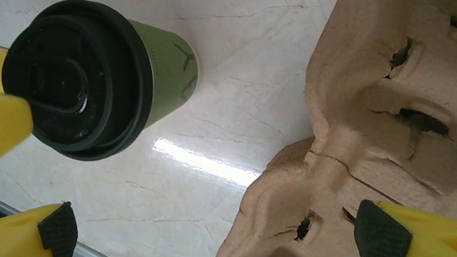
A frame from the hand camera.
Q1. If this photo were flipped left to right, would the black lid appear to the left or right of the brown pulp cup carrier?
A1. right

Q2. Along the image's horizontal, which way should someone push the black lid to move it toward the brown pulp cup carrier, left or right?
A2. right

